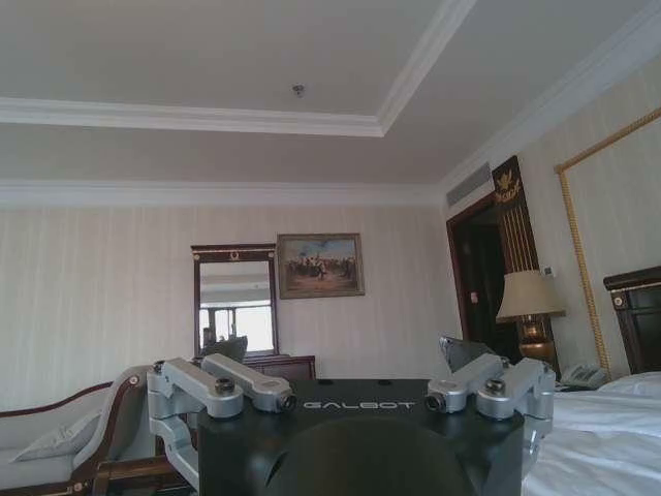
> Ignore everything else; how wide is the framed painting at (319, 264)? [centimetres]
Around 78.3 cm across.
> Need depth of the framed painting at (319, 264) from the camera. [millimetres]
The camera is 3774 mm from the framed painting at (319, 264).
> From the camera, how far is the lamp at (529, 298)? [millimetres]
2603 mm from the camera.
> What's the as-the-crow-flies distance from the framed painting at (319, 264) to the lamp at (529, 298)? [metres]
Around 1.812 m.
